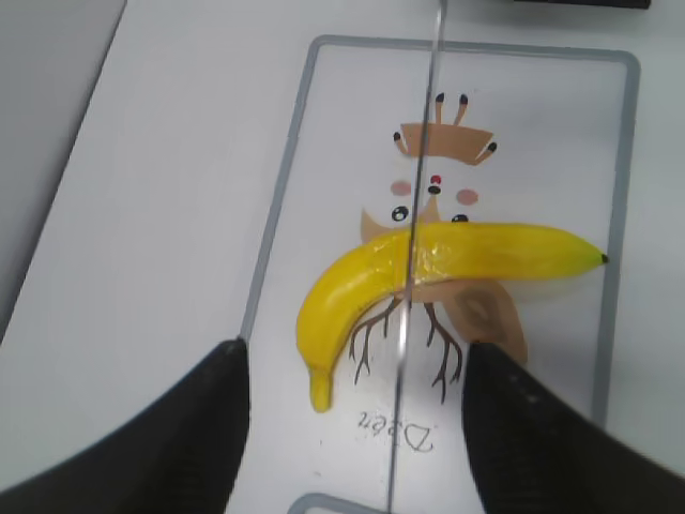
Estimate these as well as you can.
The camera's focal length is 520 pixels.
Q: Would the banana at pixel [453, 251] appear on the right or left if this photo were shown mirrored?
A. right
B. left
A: B
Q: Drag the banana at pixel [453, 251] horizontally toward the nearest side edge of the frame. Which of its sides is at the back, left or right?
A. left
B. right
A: A
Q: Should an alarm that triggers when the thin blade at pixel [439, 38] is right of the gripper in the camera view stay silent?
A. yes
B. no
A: B
